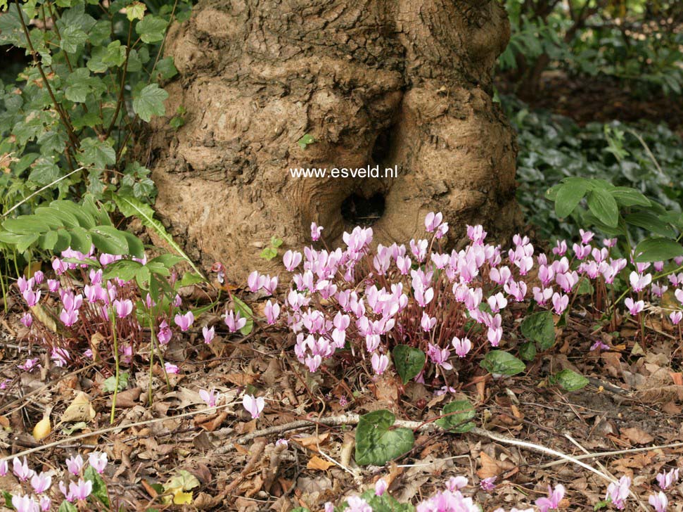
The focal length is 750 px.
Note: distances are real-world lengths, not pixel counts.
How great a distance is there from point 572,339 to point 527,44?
3.51m

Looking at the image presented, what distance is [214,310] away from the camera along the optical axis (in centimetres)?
316

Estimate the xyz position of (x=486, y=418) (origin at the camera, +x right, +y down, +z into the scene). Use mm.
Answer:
(477, 534, 2479)

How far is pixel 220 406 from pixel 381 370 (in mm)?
566

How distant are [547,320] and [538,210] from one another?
6.31 feet

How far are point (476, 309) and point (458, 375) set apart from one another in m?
0.29

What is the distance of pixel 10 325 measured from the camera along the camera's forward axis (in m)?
3.09

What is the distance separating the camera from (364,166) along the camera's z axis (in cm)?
336

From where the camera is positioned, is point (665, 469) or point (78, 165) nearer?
point (665, 469)

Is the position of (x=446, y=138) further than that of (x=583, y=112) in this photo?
No

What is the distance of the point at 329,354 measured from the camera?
8.14 ft

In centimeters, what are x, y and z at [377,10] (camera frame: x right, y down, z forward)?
(15, -105, 322)

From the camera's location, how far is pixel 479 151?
3.39m

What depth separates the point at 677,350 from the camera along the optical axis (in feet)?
9.65

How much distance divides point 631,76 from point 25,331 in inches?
246

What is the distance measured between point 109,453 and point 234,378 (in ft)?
1.69

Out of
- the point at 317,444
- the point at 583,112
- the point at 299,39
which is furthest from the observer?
the point at 583,112

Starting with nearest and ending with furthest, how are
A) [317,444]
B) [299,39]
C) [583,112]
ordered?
[317,444] → [299,39] → [583,112]

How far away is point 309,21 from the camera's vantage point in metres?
3.18

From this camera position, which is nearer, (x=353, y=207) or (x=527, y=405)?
(x=527, y=405)

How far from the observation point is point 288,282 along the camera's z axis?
128 inches

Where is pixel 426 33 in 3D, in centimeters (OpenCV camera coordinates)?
(37, -98, 331)

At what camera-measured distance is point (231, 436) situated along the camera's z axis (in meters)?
2.46
